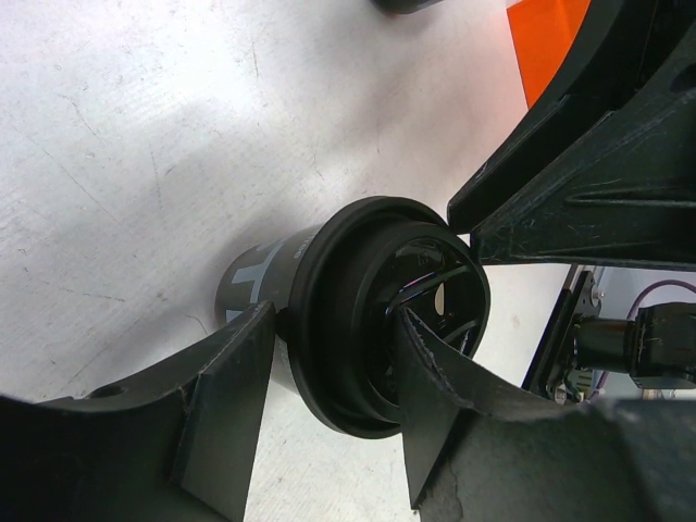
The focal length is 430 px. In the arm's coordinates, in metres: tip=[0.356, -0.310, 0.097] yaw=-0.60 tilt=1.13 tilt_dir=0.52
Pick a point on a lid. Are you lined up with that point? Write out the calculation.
Lid: pixel (359, 294)
Going straight down, the gripper lands at: (331, 315)
Gap right in the image ≈ -0.006 m (as if seen from straight overhead; perspective puts the point's pixel right of the landing spot)
Gap up in the image ≈ 0.007 m
Image right, in the arm's axes = (cos(yaw), sin(yaw)) = (cos(-0.60), sin(-0.60)) = (0.825, -0.565)
Image up, in the arm's axes = (-sin(yaw), cos(yaw)) = (0.565, 0.825)
Move = gap right × image right + gap up × image up = -0.006 × (0.825, -0.565) + 0.007 × (0.565, 0.825) = (-0.001, 0.009) m
Goal = tip + move = (0.356, -0.310) + (-0.001, 0.009) = (0.355, -0.301) m
Length of the move = √((-0.001)² + 0.009²) = 0.009 m
Lined up (within 0.02 m)? 0.009 < 0.02, so yes
